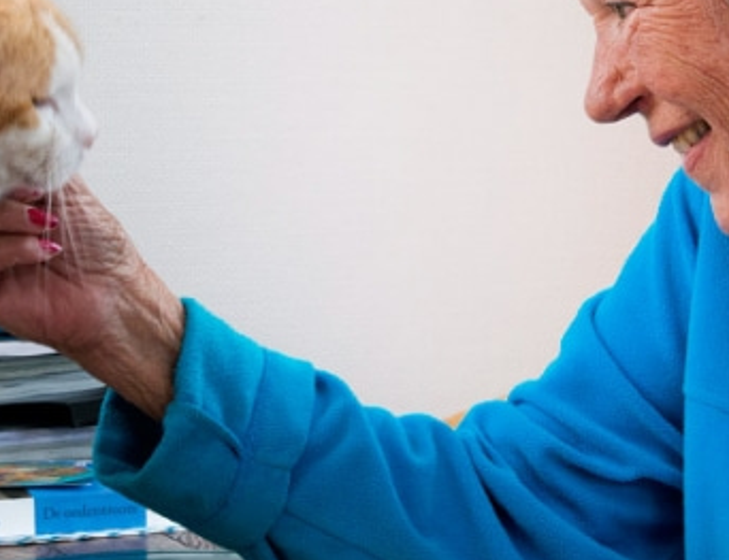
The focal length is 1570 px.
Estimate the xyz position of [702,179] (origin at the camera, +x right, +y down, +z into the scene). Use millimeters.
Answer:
(225, -67, 1055)

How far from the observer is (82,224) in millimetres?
1081

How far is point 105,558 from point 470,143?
0.97 m

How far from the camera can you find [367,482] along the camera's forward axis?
1.10m

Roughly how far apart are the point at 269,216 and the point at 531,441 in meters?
0.86

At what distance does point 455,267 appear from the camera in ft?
6.86

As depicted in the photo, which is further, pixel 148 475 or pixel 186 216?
pixel 186 216

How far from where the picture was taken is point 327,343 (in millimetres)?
2030

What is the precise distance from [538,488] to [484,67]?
3.27 feet

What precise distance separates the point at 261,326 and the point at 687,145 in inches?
39.6

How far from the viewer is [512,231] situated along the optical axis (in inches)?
83.5

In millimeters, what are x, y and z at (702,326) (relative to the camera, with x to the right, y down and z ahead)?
(238, 33, 1121)

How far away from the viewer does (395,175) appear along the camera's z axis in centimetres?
204

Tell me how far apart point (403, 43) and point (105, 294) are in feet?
3.35

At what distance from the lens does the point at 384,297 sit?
205cm

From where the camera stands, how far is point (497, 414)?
1.21m

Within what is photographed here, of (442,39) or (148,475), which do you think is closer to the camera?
(148,475)

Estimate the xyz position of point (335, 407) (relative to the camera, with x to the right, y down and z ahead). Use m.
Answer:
(-0.02, 0.09, 1.11)

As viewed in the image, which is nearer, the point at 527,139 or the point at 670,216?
the point at 670,216

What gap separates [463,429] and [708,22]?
1.24 feet

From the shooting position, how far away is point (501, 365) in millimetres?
2137
